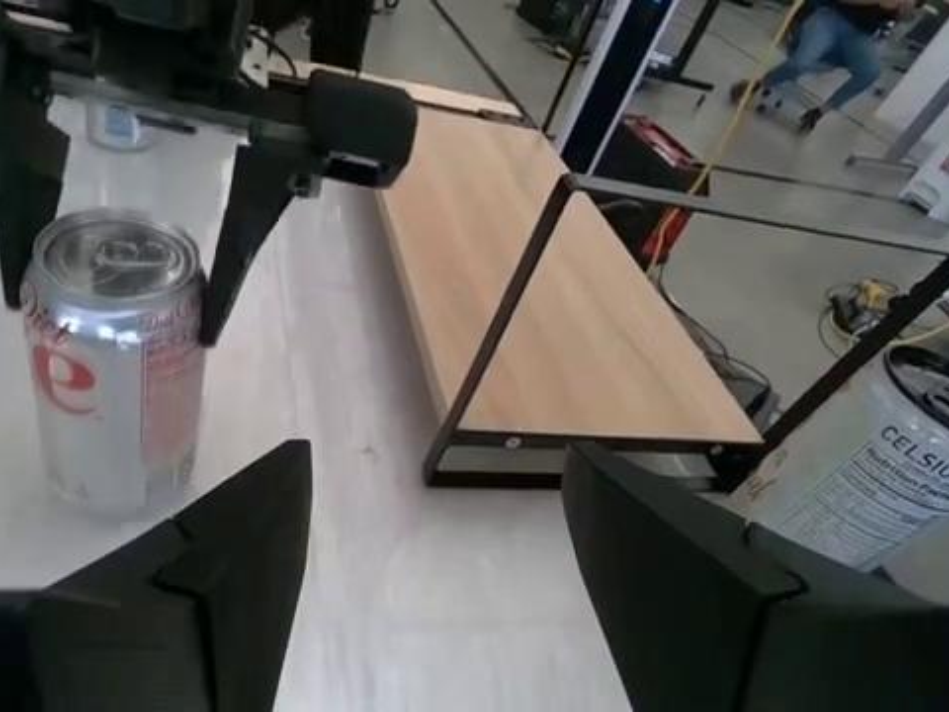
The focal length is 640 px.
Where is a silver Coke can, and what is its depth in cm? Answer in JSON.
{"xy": [111, 285], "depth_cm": 21.2}
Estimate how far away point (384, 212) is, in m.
0.461
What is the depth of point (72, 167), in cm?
47.6
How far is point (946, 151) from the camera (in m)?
3.507
